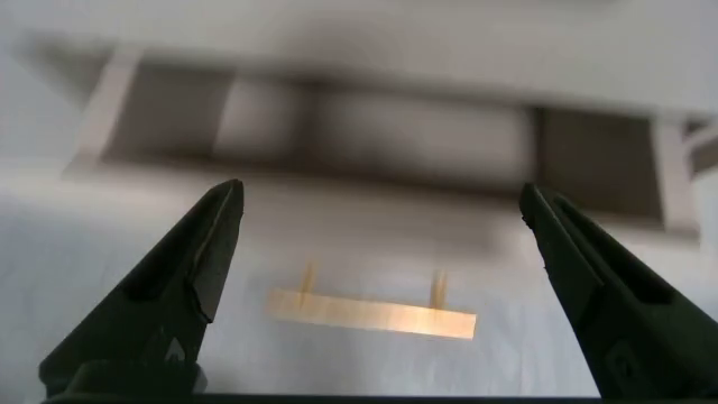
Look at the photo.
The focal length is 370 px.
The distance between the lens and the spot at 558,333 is 652 millimetres.
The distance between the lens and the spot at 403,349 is 643 millimetres.
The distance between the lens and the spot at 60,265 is 693 millimetres.
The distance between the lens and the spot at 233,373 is 629 millimetres.
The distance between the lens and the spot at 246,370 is 632 millimetres.
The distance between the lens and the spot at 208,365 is 629 millimetres.
